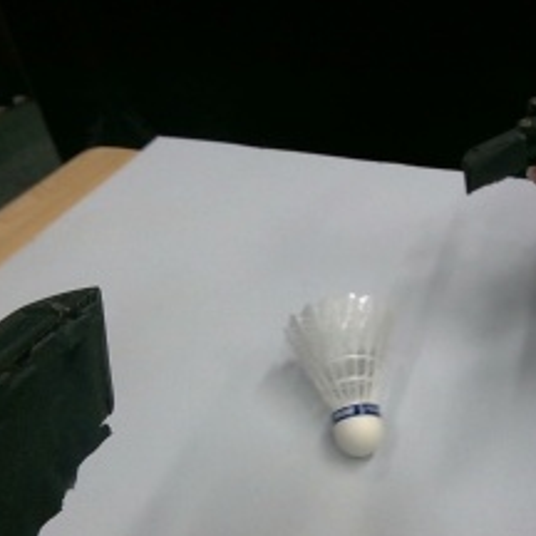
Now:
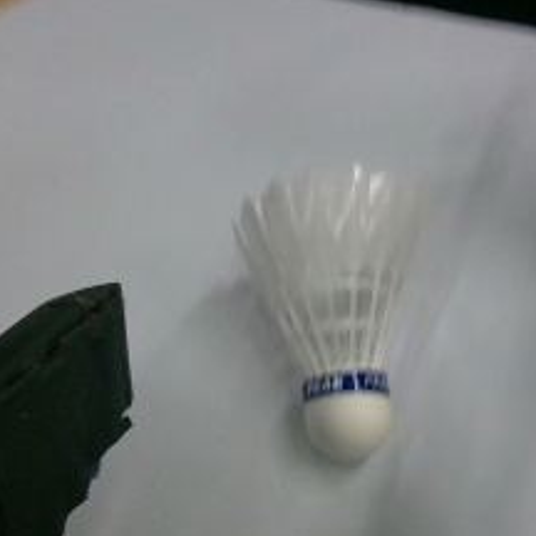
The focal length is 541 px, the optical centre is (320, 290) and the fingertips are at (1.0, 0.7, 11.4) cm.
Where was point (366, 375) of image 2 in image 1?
[366, 406]
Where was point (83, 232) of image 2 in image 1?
[186, 340]
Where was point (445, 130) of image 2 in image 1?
[410, 251]
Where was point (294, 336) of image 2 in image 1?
[324, 390]
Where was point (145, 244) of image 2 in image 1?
[226, 344]
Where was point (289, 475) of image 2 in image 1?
[326, 469]
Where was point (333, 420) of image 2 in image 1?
[349, 431]
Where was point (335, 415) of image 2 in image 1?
[350, 429]
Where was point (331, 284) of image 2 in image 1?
[342, 358]
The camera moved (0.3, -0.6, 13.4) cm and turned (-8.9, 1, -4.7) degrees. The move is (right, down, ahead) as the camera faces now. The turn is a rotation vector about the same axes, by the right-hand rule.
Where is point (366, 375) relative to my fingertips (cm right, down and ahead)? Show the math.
Same point in image 1: (366, 406)
Lens distortion: small
With the camera's turn undone = (366, 406) rotated by (8.9, -1, 4.7) degrees = (350, 323)
Parallax in y = 323 - 375 = -52 px
Pixels from centre = 323 - 290 = 33 px
Depth = (focal length * move down - pixels from centre * move ahead) / parallax = (541 * (-0.6) - 33 * 13.4) / (-52) = (-324.6 - 442.2) / (-52) = -766.8 / (-52) = 14.7 cm
Right of the camera = (x - centre x) * depth / focal length = (366 - 320) * 14.7 / 541 = 1.2 cm
Down from the camera = (y - centre y) * depth / focal length = (375 - 290) * 14.7 / 541 = 2.3 cm
From the fingertips = (right, down, depth) - fingertips = (1.2, 2.3, 14.7) - (1.0, 0.7, 11.4) = (0.2, 1.6, 3.3) cm
Would closing now pinch that exact spot? no
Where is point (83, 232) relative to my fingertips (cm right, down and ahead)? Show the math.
Same point in image 1: (186, 340)
Lens distortion: small
With the camera's turn undone = (186, 340) rotated by (8.9, -1, 4.7) degrees = (176, 244)
Parallax in x = 176 - 83 = 93 px
Pixels from centre = 176 - 320 = -144 px
Depth = (focal length * move right - pixels from centre * move ahead) / parallax = (541 * 0.3 - (-144) * 13.4) / 93 = (162.3 - (-1929.6)) / 93 = 2091.9 / 93 = 22.5 cm
Right of the camera = (x - centre x) * depth / focal length = (83 - 320) * 22.5 / 541 = -9.9 cm
Down from the camera = (y - centre y) * depth / focal length = (232 - 290) * 22.5 / 541 = -2.4 cm
From the fingertips = (right, down, depth) - fingertips = (-9.9, -2.4, 22.5) - (1.0, 0.7, 11.4) = (-10.9, -3.1, 11.1) cm
Would closing now pinch that exact spot? no
